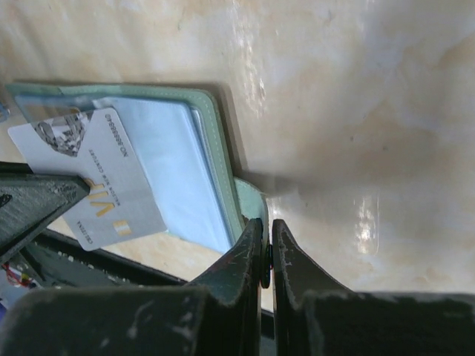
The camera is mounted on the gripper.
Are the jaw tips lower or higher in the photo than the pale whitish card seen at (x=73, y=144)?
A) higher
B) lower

B

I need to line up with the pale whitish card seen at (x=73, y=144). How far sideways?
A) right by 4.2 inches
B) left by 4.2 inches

B

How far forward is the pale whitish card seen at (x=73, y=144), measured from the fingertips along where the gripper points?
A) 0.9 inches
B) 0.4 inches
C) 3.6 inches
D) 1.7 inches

D

